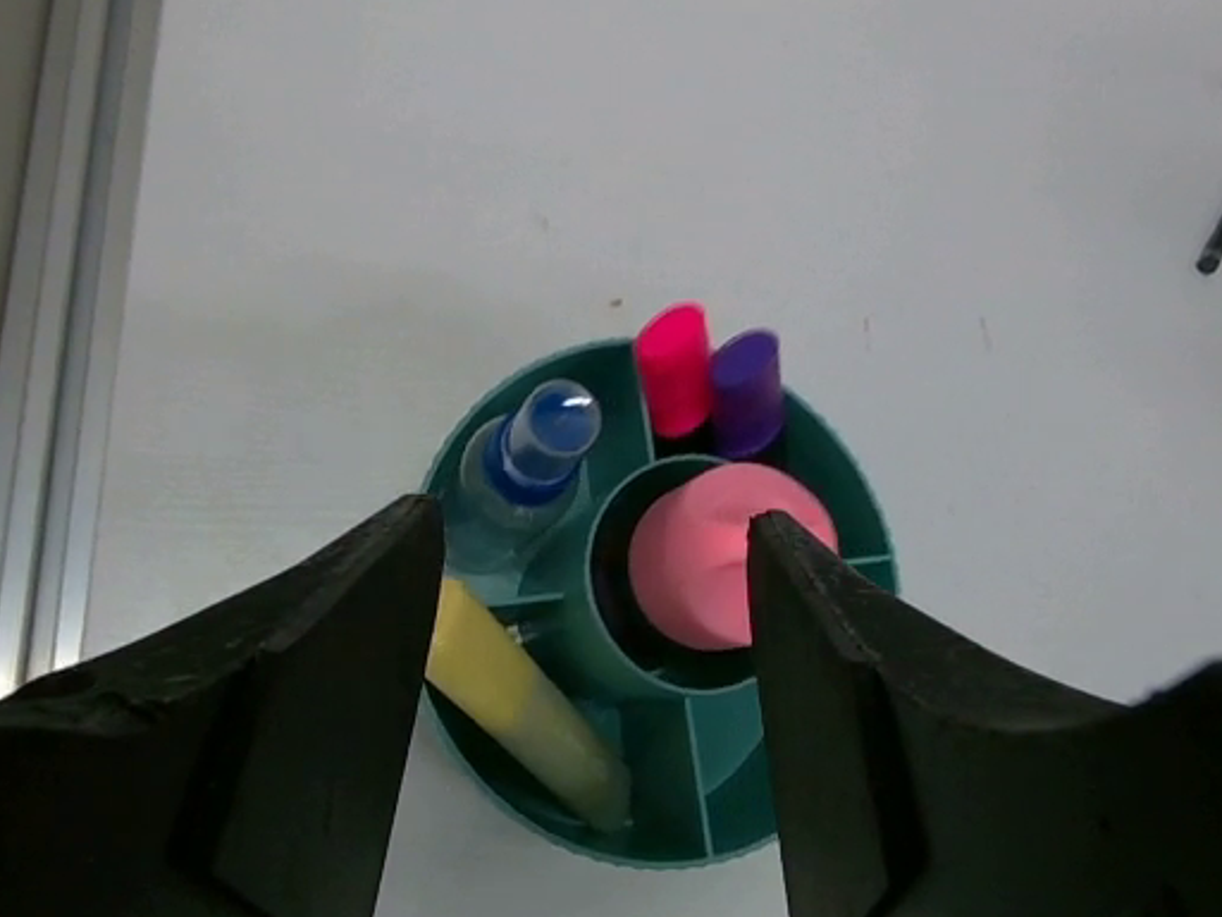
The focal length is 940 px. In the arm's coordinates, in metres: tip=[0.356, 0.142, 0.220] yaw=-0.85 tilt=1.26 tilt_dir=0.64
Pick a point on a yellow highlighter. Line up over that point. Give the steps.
Yellow highlighter: at (514, 703)
Spot straight below the gripper: (504, 620)
Error right in the picture ≈ 0.005 m
Error up in the picture ≈ -0.019 m
Picture right, in the arm's axes = (cos(yaw), sin(yaw)) = (cos(-0.85), sin(-0.85)) = (0.660, -0.751)
Picture up, in the arm's axes = (-sin(yaw), cos(yaw)) = (0.751, 0.660)
Move = error right · picture right + error up · picture up = 0.005 · (0.660, -0.751) + (-0.019) · (0.751, 0.660) = (-0.011, -0.016) m
Target = tip + move = (0.356, 0.142) + (-0.011, -0.016) = (0.345, 0.126) m
Length of the move = √((-0.011)² + (-0.016)²) = 0.019 m
Lined up already (within 0.02 m)? 0.019 < 0.02, so yes
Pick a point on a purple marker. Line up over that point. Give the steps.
Purple marker: at (748, 390)
Spot straight below the gripper: (504, 620)
Error right in the picture ≈ 0.064 m
Error up in the picture ≈ 0.067 m
Picture right, in the arm's axes = (cos(yaw), sin(yaw)) = (cos(-0.85), sin(-0.85)) = (0.660, -0.751)
Picture up, in the arm's axes = (-sin(yaw), cos(yaw)) = (0.751, 0.660)
Move = error right · picture right + error up · picture up = 0.064 · (0.660, -0.751) + 0.067 · (0.751, 0.660) = (0.093, -0.004) m
Target = tip + move = (0.356, 0.142) + (0.093, -0.004) = (0.449, 0.138) m
Length of the move = √(0.093² + (-0.004)²) = 0.093 m
Lined up already (within 0.02 m)? 0.093 ≥ 0.02, so no
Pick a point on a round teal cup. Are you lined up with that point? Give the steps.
Round teal cup: at (676, 839)
Spot straight below the gripper: (504, 620)
Error right in the picture ≈ 0.054 m
Error up in the picture ≈ -0.052 m
Picture right, in the arm's axes = (cos(yaw), sin(yaw)) = (cos(-0.85), sin(-0.85)) = (0.660, -0.751)
Picture up, in the arm's axes = (-sin(yaw), cos(yaw)) = (0.751, 0.660)
Move = error right · picture right + error up · picture up = 0.054 · (0.660, -0.751) + (-0.052) · (0.751, 0.660) = (-0.003, -0.075) m
Target = tip + move = (0.356, 0.142) + (-0.003, -0.075) = (0.353, 0.067) m
Length of the move = √((-0.003)² + (-0.075)²) = 0.075 m
Lined up (within 0.02 m)? 0.075 ≥ 0.02, so no
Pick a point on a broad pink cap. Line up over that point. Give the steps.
Broad pink cap: at (700, 559)
Spot straight below the gripper: (504, 620)
Error right in the picture ≈ 0.036 m
Error up in the picture ≈ 0.007 m
Picture right, in the arm's axes = (cos(yaw), sin(yaw)) = (cos(-0.85), sin(-0.85)) = (0.660, -0.751)
Picture up, in the arm's axes = (-sin(yaw), cos(yaw)) = (0.751, 0.660)
Move = error right · picture right + error up · picture up = 0.036 · (0.660, -0.751) + 0.007 · (0.751, 0.660) = (0.029, -0.022) m
Target = tip + move = (0.356, 0.142) + (0.029, -0.022) = (0.385, 0.120) m
Length of the move = √(0.029² + (-0.022)²) = 0.036 m
Lined up already (within 0.02 m)? 0.036 ≥ 0.02, so no
